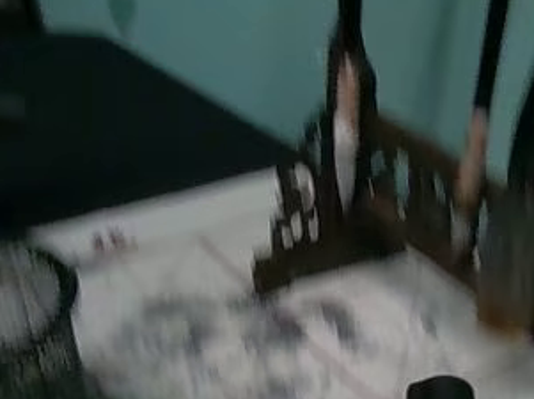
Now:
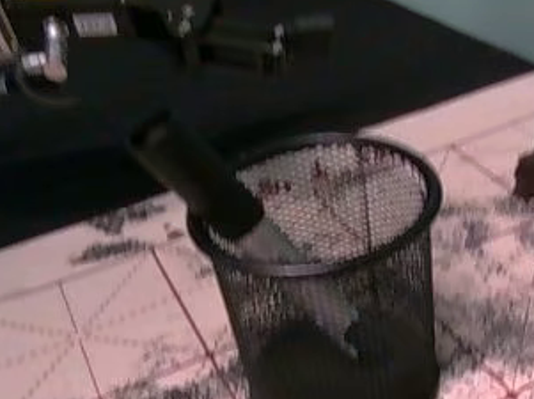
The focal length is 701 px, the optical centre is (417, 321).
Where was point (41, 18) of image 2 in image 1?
out of view
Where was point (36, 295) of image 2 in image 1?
out of view
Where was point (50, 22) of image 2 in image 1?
out of view
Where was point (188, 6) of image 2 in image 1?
out of view
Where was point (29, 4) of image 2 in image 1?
out of view
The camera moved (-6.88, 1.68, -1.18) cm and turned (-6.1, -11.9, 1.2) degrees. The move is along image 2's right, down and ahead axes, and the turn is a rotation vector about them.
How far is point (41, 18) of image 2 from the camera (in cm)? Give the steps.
In image 1: out of view, so can't triangulate
Depth ≈ 31.7 cm
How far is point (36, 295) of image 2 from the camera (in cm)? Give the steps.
In image 1: out of view, so can't triangulate
Depth ≈ 36.3 cm
